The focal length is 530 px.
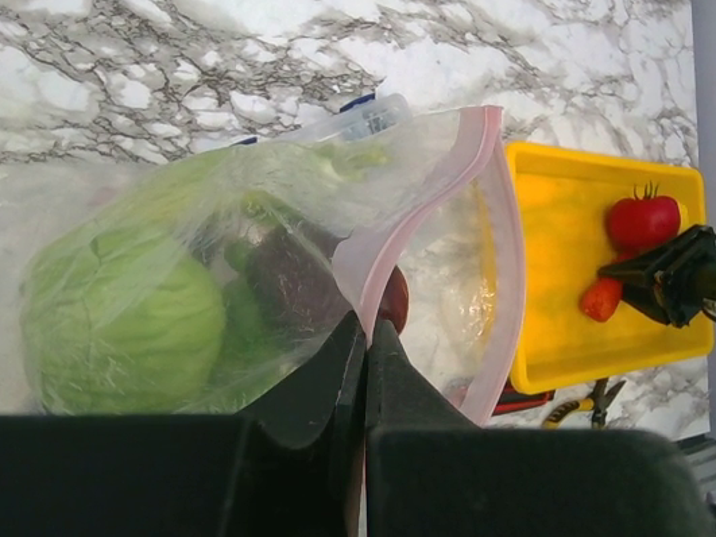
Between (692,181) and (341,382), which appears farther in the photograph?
(692,181)

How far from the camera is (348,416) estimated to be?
8.4cm

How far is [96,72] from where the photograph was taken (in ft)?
1.27

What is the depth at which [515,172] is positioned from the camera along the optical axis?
58.2 cm

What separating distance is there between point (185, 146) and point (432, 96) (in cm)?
25.6

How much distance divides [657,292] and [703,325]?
179mm

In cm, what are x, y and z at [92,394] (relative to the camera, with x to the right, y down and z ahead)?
(-11.1, 5.3, 22.6)

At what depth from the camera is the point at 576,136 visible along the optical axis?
0.65m

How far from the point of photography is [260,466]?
0.04 metres

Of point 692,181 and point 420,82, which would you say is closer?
point 420,82

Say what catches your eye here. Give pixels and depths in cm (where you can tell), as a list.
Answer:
- green cabbage (123, 320): 22.1 cm
- zip-top bag (224, 192): 25.1 cm
- dark eggplant (291, 286)
- zipper (510, 259)

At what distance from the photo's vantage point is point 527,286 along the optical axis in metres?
0.59

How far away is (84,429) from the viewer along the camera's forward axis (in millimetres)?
34

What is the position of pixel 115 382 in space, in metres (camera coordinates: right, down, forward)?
(-0.101, 0.047, 0.225)

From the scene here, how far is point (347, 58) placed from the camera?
490 mm

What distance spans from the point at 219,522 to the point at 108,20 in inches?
17.41

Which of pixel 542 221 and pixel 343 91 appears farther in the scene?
pixel 542 221

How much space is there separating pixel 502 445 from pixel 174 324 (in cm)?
21.2
